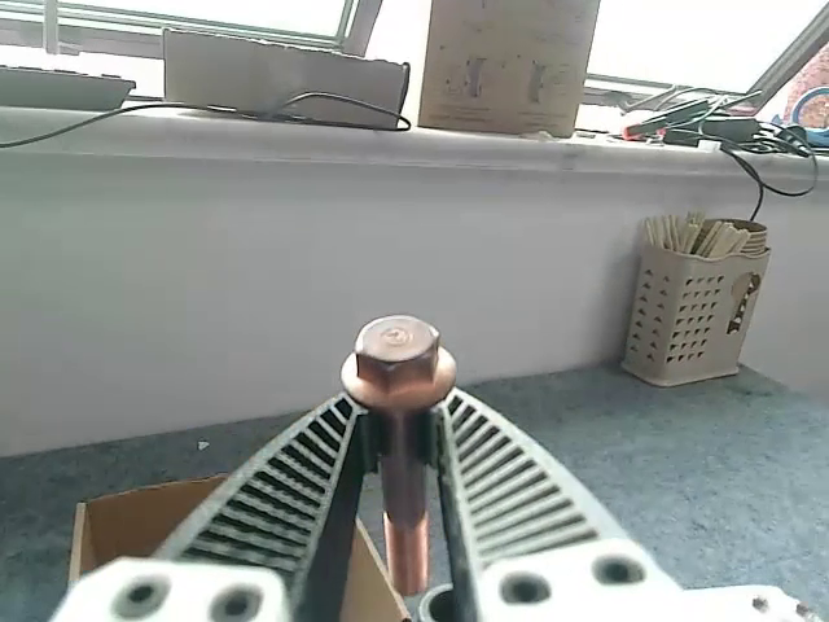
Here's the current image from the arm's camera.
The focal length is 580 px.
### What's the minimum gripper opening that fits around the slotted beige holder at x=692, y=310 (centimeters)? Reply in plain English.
Best guess: 14.1 cm.

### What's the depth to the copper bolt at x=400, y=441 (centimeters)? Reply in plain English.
I'd estimate 12.1 cm.

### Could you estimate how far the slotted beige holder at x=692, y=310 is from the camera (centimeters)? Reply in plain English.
About 64.4 cm from the camera.

